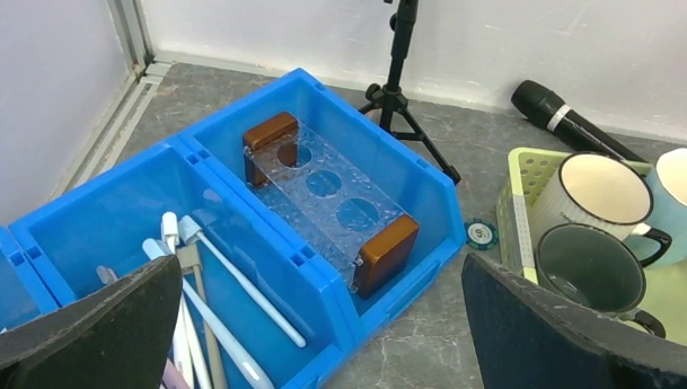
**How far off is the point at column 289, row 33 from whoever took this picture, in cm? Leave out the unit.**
65.9

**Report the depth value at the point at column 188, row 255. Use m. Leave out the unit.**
0.465

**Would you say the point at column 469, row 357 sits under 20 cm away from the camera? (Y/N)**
N

